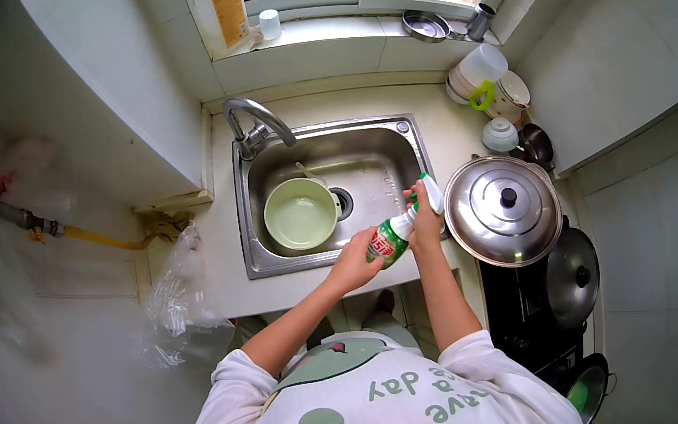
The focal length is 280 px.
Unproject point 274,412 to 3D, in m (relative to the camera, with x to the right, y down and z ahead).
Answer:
(-0.067, 0.202, 0.219)

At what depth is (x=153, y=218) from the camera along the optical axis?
0.63m

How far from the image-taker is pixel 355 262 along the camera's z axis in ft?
1.40

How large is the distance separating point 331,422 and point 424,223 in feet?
1.11

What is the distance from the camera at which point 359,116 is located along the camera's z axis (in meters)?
0.74

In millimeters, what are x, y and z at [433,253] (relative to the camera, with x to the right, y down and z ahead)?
(155, 67, 431)

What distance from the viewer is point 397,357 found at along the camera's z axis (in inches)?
11.10

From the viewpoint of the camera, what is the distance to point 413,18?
2.010 ft

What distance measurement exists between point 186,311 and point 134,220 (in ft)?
1.23

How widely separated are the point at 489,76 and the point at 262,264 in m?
0.78

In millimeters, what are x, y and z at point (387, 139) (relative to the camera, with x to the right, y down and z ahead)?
(139, -210, 767)

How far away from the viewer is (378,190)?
874 mm

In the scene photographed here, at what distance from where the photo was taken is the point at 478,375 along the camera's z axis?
233 millimetres

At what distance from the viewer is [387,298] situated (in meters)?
1.32

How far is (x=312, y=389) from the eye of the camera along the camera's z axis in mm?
247

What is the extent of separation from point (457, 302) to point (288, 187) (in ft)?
2.40

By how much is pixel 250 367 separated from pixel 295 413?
12.7 cm

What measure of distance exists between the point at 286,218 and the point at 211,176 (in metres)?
0.28
